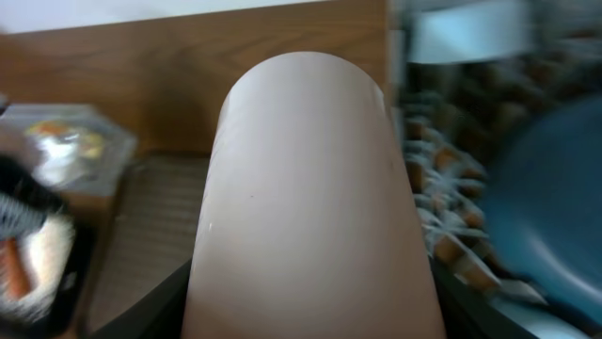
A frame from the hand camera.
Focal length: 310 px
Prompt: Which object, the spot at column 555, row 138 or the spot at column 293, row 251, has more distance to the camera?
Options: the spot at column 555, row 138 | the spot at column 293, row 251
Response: the spot at column 555, row 138

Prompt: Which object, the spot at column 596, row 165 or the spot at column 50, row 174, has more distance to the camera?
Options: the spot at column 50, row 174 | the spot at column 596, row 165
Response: the spot at column 50, row 174

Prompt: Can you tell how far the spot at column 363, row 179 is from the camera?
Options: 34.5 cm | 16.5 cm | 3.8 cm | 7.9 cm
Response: 7.9 cm

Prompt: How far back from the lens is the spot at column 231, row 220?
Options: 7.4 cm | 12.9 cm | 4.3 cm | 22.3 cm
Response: 7.4 cm

